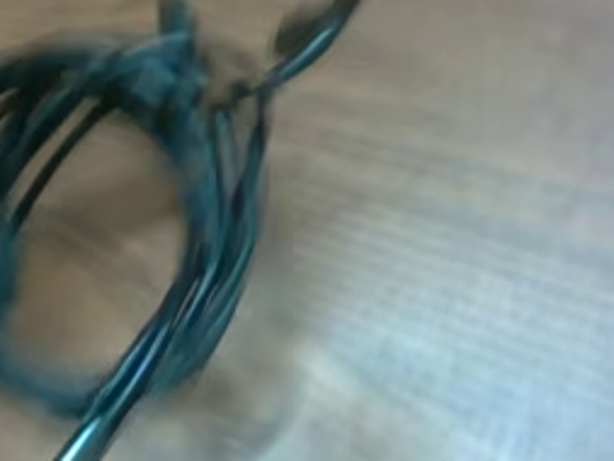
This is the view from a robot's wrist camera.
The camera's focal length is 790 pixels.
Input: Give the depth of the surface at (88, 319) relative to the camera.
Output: 36 centimetres.
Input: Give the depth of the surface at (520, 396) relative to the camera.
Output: 34 centimetres.
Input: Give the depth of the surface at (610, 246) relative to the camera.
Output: 35 centimetres.
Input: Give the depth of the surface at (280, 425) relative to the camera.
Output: 34 centimetres.
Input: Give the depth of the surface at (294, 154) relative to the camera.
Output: 37 centimetres.
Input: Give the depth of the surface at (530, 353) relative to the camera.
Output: 34 centimetres.
